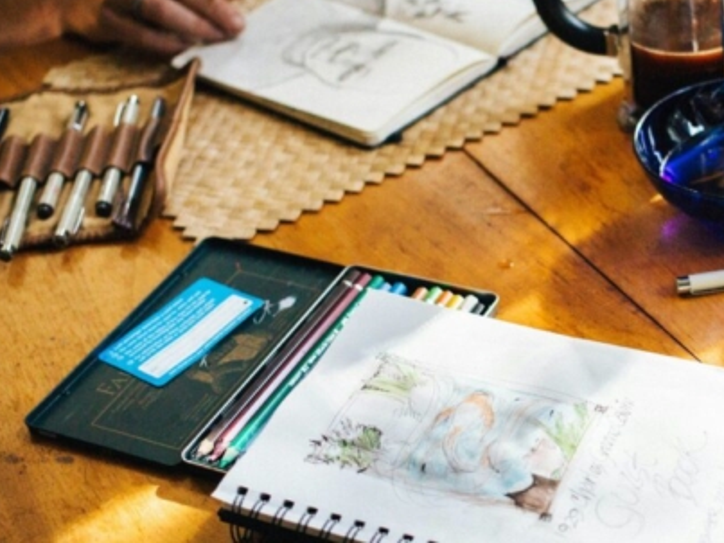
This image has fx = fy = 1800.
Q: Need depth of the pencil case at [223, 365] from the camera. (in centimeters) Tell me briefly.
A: The depth of the pencil case at [223, 365] is 107 centimeters.
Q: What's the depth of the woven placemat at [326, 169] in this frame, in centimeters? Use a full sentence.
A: Seen from the camera, the woven placemat at [326, 169] lies at a depth of 123 centimeters.
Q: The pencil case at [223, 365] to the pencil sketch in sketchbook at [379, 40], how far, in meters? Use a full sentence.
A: The real-world distance between the pencil case at [223, 365] and the pencil sketch in sketchbook at [379, 40] is approximately 0.37 meters.
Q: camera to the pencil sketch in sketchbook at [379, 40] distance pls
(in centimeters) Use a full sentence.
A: Along the camera's viewing axis, the pencil sketch in sketchbook at [379, 40] is 136 centimeters out.
